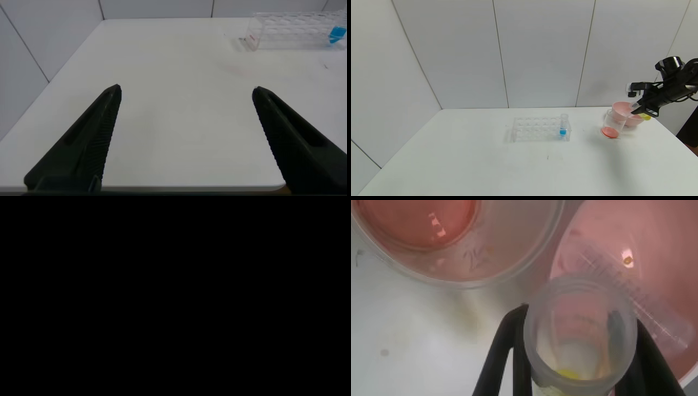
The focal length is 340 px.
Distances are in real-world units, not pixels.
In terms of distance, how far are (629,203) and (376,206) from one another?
0.513 ft

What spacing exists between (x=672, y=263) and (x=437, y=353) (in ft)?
0.61

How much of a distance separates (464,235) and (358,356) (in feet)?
0.33

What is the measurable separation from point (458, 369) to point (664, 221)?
180mm

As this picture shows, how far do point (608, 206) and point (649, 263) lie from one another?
0.06 metres

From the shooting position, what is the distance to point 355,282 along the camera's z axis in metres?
0.21

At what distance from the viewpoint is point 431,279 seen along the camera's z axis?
21.9cm

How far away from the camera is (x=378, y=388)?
223 millimetres

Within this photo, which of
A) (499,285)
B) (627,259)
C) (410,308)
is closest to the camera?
(410,308)

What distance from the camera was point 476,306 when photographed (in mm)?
238

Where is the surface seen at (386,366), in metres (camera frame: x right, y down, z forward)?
(-0.089, 0.044, 0.222)

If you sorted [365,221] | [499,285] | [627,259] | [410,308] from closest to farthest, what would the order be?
[365,221]
[410,308]
[499,285]
[627,259]

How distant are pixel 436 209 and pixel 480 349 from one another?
97mm

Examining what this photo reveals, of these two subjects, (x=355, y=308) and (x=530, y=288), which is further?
(x=530, y=288)

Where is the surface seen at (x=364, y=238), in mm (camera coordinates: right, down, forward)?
(-90, -33, 200)

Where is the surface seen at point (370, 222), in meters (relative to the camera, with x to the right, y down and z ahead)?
(-0.086, -0.042, 0.201)

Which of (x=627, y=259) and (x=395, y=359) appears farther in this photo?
(x=627, y=259)

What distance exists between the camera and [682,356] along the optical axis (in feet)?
0.78

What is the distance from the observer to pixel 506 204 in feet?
0.76

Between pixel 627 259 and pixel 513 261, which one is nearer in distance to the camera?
pixel 513 261

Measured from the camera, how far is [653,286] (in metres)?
0.27

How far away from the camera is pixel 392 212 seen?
0.20m

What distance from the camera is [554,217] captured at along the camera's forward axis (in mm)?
241
